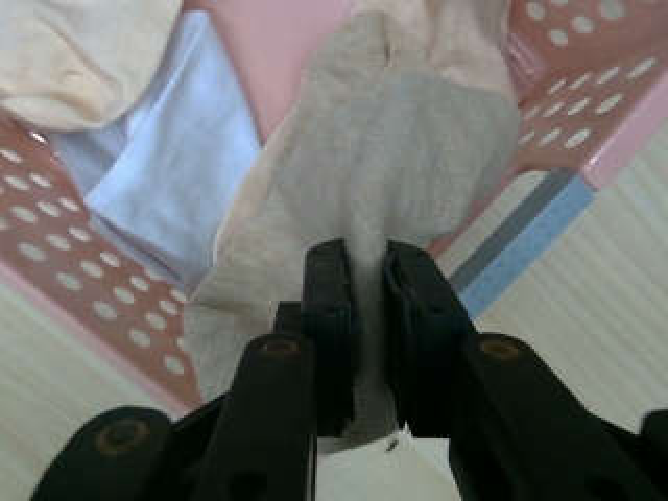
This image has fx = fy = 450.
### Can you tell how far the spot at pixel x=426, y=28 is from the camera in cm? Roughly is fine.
20cm

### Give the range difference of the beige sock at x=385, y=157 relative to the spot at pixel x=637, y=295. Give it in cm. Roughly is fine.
-11cm

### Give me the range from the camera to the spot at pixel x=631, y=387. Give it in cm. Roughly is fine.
25cm

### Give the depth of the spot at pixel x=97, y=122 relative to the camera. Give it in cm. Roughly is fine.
17cm

